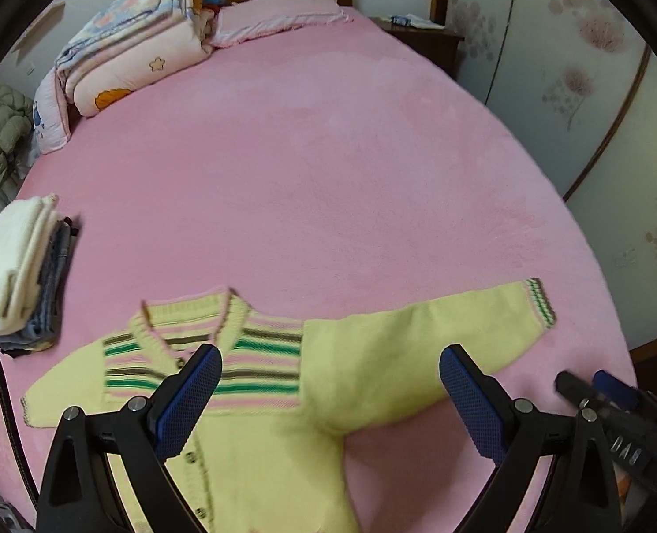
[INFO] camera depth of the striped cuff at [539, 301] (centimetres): 26.5
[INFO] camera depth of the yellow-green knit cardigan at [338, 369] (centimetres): 24.9
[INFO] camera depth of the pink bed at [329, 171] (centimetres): 38.5
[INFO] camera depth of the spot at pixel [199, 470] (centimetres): 20.3
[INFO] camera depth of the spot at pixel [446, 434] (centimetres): 21.3
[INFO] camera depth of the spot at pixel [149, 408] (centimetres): 6.5
